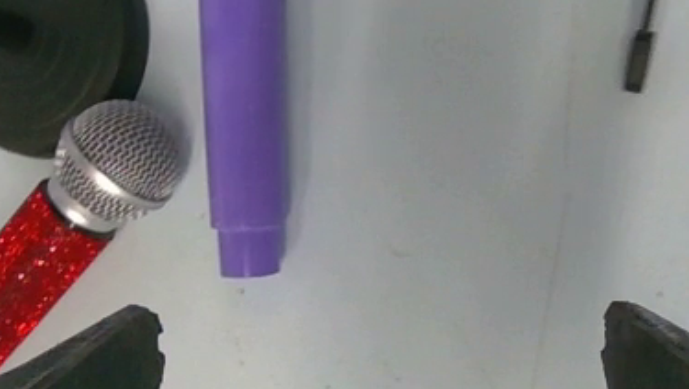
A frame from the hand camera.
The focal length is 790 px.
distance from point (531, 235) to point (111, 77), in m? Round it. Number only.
0.20
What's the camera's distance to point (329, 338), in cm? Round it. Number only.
34
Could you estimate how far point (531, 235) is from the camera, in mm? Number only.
308
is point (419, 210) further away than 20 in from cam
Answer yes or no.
no
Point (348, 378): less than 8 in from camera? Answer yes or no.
no
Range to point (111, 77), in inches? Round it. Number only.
14
